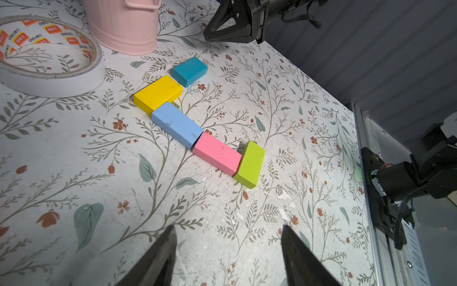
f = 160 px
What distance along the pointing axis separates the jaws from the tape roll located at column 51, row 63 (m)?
approximately 0.142 m

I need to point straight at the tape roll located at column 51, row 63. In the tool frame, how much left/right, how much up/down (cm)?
left: 20.5 cm / up: 8.1 cm

